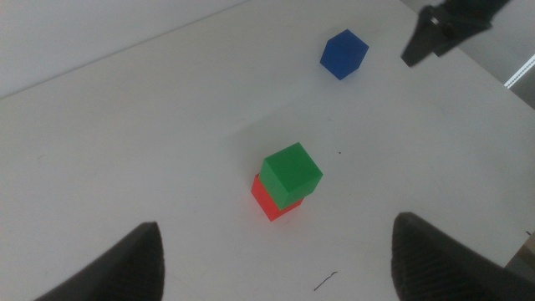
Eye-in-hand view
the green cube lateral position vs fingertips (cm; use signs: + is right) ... 2.2
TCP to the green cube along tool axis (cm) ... 28.9
